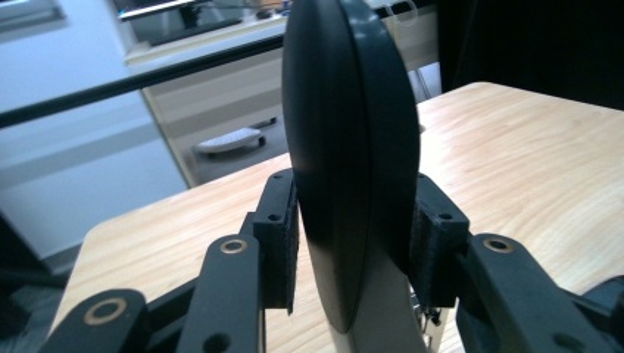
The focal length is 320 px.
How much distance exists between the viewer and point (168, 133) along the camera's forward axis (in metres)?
1.41

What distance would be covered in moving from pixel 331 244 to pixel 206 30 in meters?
1.71

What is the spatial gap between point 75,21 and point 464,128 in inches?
50.71

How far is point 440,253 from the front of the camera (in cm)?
7.6

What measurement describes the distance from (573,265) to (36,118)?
48.15 inches

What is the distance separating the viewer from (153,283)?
37.0 centimetres

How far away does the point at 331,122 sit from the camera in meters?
0.07

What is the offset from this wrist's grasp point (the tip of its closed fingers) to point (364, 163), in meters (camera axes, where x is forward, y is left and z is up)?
(-0.045, -0.001, 0.010)

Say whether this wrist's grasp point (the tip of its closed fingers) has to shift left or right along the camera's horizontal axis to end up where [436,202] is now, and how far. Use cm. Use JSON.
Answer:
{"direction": "right", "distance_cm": 2.3}

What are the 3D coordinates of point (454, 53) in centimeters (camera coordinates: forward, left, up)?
(141.8, -63.0, 54.8)

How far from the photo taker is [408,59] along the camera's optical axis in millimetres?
1689

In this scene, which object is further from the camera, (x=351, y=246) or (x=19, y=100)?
(x=19, y=100)

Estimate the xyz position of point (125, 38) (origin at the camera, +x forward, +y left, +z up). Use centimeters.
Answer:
(143.7, 84.8, 62.4)

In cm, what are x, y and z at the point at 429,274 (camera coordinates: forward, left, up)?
(7.9, -2.9, -2.4)

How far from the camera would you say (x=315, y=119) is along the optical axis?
70mm

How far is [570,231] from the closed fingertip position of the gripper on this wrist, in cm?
32.0

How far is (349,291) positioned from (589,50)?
1549 mm

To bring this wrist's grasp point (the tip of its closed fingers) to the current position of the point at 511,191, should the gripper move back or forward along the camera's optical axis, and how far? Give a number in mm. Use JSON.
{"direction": "forward", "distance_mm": 265}

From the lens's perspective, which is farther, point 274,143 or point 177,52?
point 274,143

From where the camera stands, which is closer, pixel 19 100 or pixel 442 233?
pixel 442 233

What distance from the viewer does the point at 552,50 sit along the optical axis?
4.105 feet

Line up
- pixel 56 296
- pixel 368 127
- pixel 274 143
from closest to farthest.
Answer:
pixel 368 127, pixel 56 296, pixel 274 143

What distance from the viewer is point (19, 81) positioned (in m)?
1.08

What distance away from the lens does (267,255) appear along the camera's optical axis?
7.6 cm

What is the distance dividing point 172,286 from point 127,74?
1.13 meters

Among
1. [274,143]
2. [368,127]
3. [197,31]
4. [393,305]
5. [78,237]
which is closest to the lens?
[368,127]

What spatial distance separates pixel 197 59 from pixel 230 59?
106mm
